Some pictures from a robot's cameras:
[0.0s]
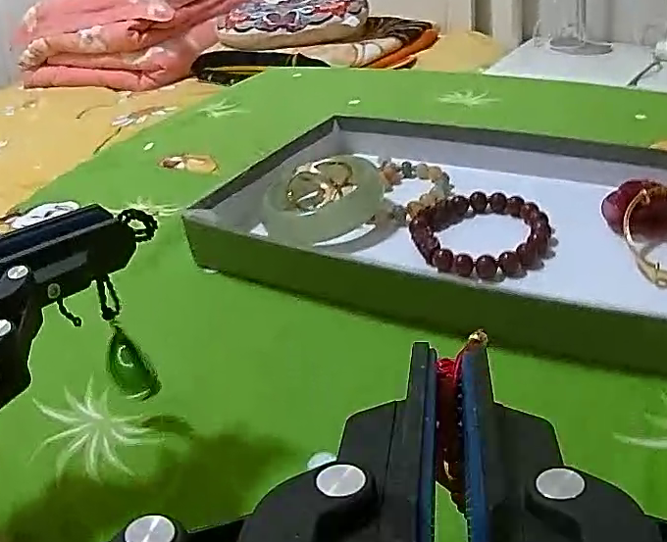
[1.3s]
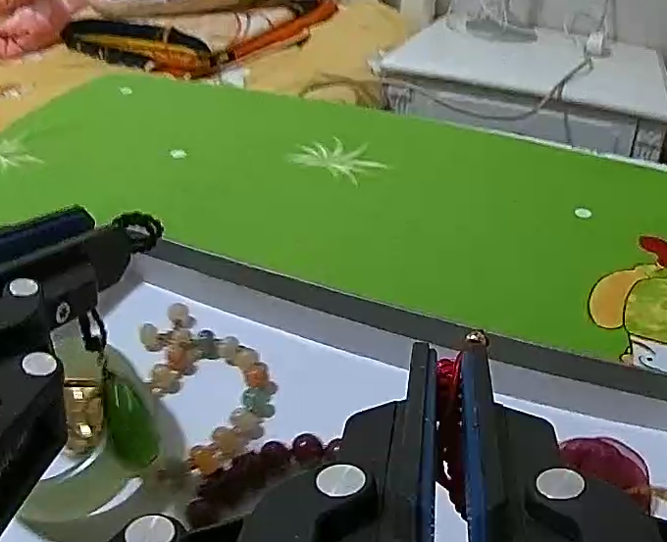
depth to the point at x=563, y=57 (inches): 41.3
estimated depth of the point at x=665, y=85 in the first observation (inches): 39.6
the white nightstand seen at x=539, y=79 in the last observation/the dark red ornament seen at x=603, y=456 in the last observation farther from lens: white nightstand
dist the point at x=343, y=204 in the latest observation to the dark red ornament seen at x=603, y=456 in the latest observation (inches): 8.6
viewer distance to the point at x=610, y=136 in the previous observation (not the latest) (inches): 17.4
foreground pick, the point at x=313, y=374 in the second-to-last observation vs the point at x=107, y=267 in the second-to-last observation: point at x=107, y=267 in the second-to-last observation
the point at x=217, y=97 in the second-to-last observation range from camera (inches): 26.1
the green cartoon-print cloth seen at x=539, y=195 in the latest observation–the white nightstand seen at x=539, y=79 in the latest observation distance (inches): 27.3
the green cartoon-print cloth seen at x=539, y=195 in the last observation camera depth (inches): 14.2
